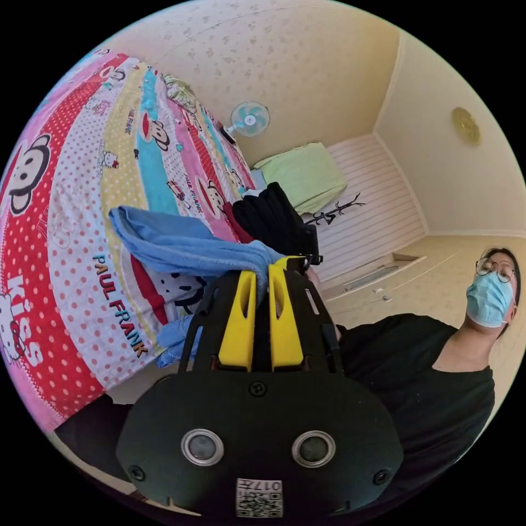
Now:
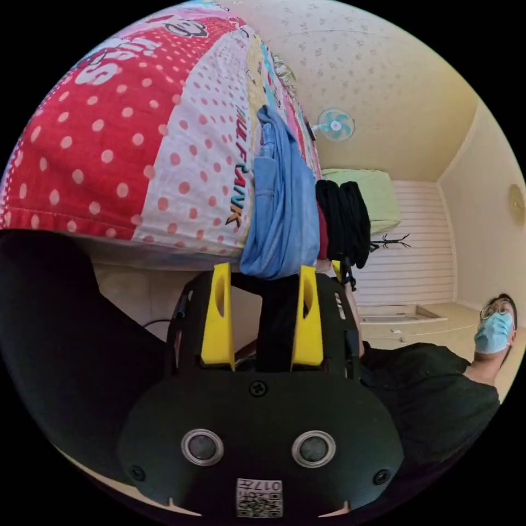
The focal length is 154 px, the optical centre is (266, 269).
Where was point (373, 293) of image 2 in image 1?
[347, 259]
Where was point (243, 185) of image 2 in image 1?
[134, 323]
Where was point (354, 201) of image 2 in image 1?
[277, 207]
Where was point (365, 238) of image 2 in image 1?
[299, 238]
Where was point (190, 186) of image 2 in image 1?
[109, 358]
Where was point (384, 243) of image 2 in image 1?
[339, 210]
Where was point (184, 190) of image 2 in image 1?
[109, 363]
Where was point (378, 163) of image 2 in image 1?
[308, 136]
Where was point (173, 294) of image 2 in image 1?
hidden
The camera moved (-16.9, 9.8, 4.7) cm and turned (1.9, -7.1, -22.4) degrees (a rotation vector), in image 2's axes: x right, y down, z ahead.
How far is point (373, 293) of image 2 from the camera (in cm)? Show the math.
In image 1: (347, 259)
Lens distortion: too large to triangulate
Depth by eye ≈ 205.6 cm
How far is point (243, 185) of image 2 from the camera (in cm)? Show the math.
In image 1: (134, 323)
Lens distortion: too large to triangulate
Depth by eye ≈ 14.9 cm
